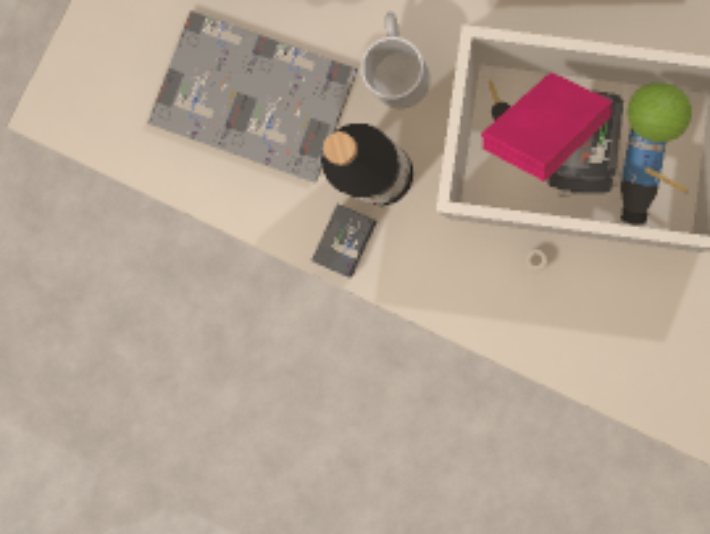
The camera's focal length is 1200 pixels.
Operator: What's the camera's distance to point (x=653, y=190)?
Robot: roughly 1.34 meters
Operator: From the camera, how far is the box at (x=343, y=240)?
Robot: roughly 1.41 meters
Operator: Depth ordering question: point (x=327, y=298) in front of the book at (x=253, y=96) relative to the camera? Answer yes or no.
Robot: no
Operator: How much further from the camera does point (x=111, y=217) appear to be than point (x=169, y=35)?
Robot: roughly 0.72 meters
